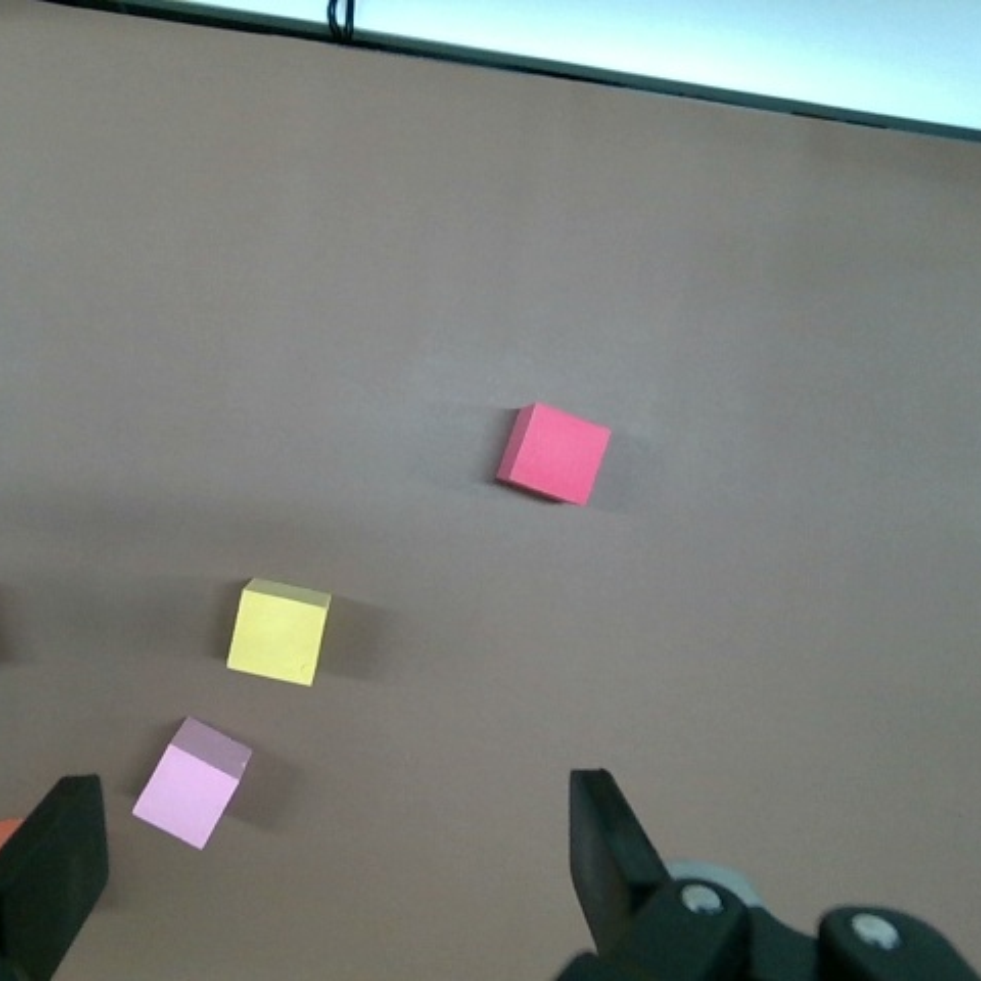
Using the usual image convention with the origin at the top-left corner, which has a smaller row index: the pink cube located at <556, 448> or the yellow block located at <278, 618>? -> the pink cube
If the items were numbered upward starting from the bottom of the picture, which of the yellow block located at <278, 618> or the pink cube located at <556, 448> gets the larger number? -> the pink cube
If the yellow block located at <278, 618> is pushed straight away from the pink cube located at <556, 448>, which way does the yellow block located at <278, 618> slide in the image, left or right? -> left
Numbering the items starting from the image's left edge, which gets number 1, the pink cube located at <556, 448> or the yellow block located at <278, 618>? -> the yellow block
